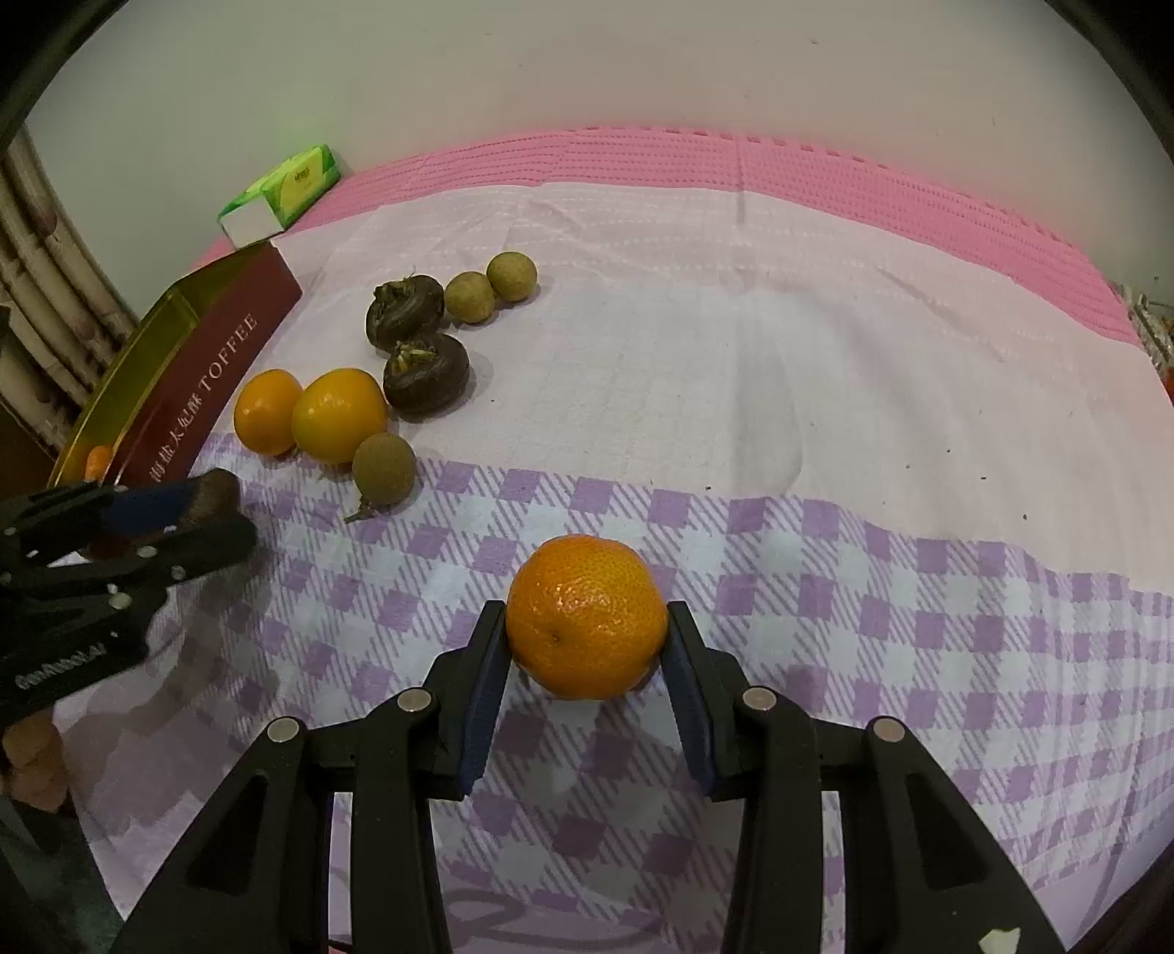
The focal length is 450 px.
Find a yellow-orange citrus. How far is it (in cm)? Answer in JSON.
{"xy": [585, 607], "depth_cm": 9.7}
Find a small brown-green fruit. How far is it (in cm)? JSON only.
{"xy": [511, 273], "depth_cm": 19.0}
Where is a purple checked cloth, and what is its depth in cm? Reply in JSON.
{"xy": [853, 643], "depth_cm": 11.1}
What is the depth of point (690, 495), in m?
0.145
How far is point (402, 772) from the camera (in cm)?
5.8
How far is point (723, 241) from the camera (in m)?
0.214
